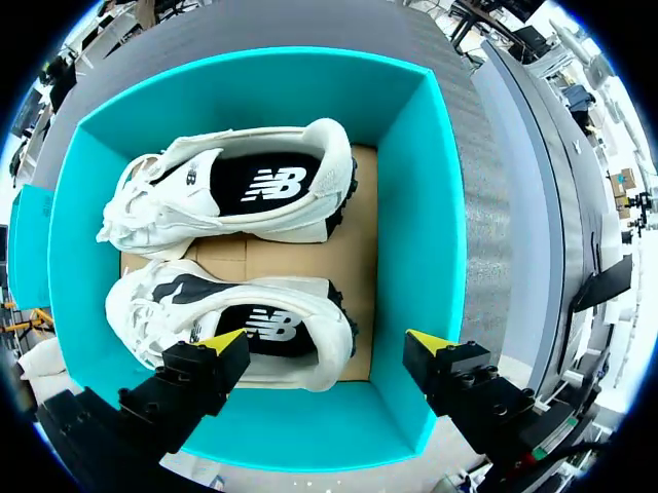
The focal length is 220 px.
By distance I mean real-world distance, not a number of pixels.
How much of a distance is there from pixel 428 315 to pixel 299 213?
0.111 m

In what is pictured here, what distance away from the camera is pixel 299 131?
0.139m

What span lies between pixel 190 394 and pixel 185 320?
86mm

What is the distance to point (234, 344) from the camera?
87 millimetres

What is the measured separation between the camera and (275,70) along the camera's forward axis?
116 mm

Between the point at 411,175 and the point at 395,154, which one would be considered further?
the point at 395,154

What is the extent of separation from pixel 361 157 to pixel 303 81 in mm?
124

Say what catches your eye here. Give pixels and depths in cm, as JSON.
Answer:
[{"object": "teal shoebox", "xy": [442, 205], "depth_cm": 11.8}]

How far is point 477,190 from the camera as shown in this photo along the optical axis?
26.2 cm

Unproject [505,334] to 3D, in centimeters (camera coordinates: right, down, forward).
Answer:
(31.2, 14.5, 26.5)

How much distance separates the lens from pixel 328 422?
0.148m

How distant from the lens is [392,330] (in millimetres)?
184

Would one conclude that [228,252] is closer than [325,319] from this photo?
No

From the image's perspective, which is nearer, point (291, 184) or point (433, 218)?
point (433, 218)

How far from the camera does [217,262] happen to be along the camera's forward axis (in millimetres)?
220

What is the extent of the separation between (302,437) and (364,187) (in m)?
0.258

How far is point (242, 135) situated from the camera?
13.8 cm

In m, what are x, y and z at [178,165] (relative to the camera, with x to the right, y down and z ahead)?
(-0.118, -0.068, 0.132)
